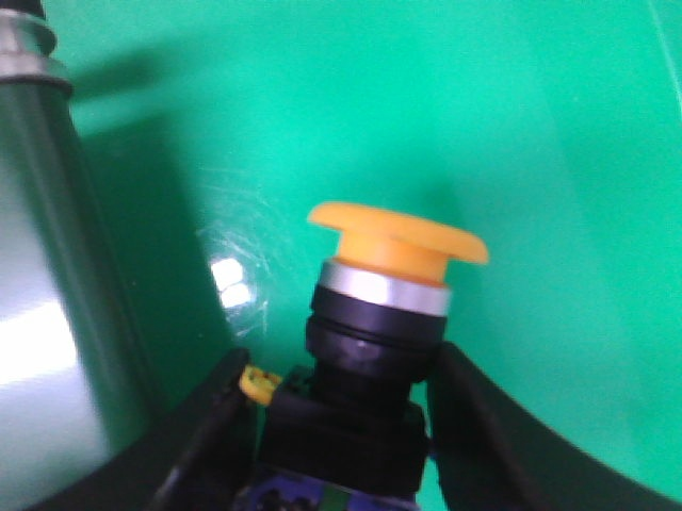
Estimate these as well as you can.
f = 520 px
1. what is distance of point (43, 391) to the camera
Close to 116mm.
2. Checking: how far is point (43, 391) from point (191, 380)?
About 52mm, straight-line.
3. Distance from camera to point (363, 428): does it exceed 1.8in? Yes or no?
yes
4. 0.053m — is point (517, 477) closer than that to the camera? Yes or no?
no
